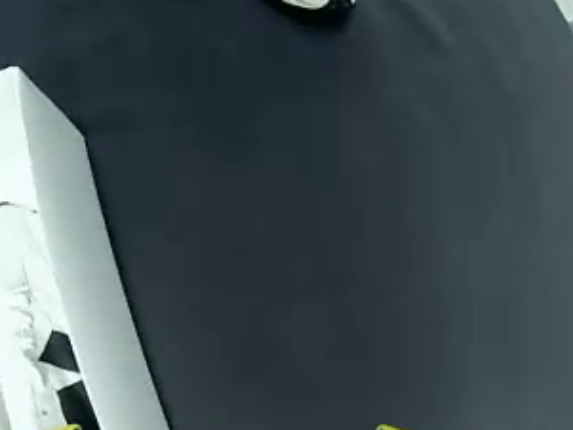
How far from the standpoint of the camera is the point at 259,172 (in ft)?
1.119

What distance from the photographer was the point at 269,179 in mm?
342

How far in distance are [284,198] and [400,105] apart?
0.152m

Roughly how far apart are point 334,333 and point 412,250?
0.345ft

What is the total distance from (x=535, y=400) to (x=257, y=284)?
35.7 cm

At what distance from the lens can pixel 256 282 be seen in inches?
12.94

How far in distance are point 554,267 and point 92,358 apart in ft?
1.530

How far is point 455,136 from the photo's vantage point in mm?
382

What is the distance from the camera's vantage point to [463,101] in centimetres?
39.0

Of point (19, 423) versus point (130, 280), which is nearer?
point (19, 423)

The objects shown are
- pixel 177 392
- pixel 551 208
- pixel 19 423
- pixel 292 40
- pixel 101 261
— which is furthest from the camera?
pixel 551 208

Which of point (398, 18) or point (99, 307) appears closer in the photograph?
point (99, 307)

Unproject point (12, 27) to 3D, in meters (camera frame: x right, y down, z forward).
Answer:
(-0.273, -0.214, 0.319)

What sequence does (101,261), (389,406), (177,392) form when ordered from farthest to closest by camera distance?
(389,406)
(177,392)
(101,261)

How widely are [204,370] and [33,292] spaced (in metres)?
0.154

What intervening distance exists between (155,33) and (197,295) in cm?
24.9

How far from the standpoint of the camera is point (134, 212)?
0.318 m

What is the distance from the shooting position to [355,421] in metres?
0.329

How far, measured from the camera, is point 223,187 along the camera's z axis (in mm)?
334

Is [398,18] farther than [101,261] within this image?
Yes

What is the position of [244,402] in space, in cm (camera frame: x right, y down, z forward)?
(-3.3, 15.9, 31.4)

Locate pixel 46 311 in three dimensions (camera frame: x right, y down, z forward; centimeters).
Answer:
(-16.8, 6.3, 24.0)

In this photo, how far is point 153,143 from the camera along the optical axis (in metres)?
0.328
